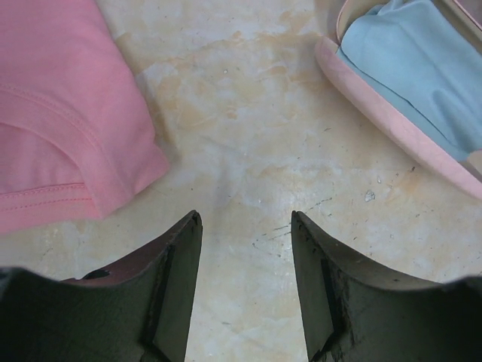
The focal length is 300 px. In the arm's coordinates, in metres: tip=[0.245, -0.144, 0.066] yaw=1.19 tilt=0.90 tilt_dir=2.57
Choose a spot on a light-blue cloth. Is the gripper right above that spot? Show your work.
Light-blue cloth: pixel (402, 47)
Spot straight below the gripper: (229, 210)
Offset right in the image ≈ 0.116 m
Offset up in the image ≈ 0.111 m
Image right, in the arm's axes = (cos(yaw), sin(yaw)) = (cos(1.19), sin(1.19)) = (0.372, 0.928)
Image up, in the arm's axes = (-sin(yaw), cos(yaw)) = (-0.928, 0.372)
Move = offset right × image right + offset up × image up = 0.116 × (0.372, 0.928) + 0.111 × (-0.928, 0.372) = (-0.060, 0.149) m
Goal = tip + move = (0.245, -0.144) + (-0.060, 0.149) = (0.185, 0.005) m
Length of the move = √((-0.060)² + 0.149²) = 0.161 m
Lined up (within 0.02 m)? 0.161 ≥ 0.02, so no
